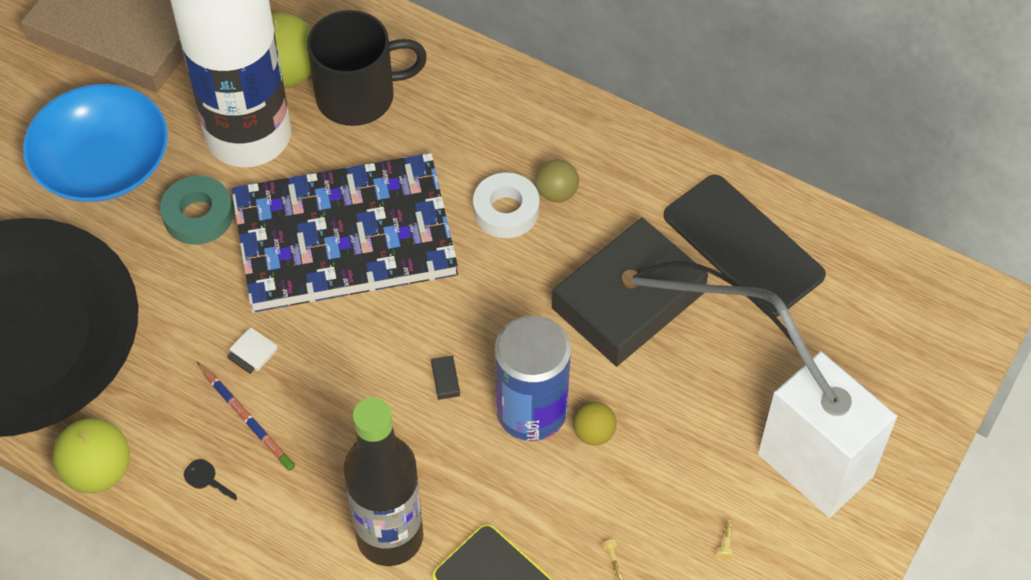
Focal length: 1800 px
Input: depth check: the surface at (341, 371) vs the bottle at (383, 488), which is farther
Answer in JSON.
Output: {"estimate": "surface at (341, 371)"}
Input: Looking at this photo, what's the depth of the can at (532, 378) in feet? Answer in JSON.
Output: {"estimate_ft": 5.1}
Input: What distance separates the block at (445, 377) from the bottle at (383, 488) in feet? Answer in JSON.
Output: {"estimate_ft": 0.8}
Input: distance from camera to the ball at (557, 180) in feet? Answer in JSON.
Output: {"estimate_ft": 5.8}
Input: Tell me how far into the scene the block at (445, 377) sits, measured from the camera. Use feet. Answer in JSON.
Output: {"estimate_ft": 5.5}
